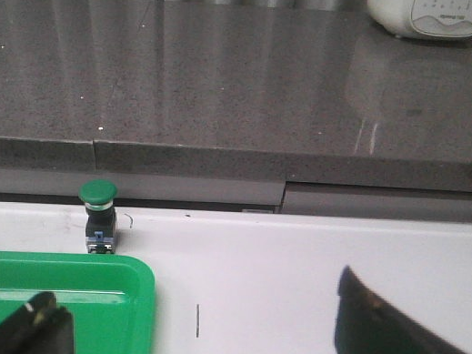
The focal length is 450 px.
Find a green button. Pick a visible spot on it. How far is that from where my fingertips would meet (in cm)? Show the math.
Where the fingertips would meet: at (203, 320), depth ~ 11.7 cm
Green button: at (96, 192), depth ~ 45.5 cm
Forward = object depth - fingertip depth = 45.5 - 11.7 = 33.8 cm
Right of the fingertips ~ -9.9 cm
Down from the fingertips ~ -3.7 cm
Total distance = sqrt(forward**2 + right**2 + down**2) = sqrt(33.8**2 + (-9.9)**2 + (-3.7)**2) = 35.4 cm
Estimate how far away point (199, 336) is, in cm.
41.3
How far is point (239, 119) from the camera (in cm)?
55.9
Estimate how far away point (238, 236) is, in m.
0.526
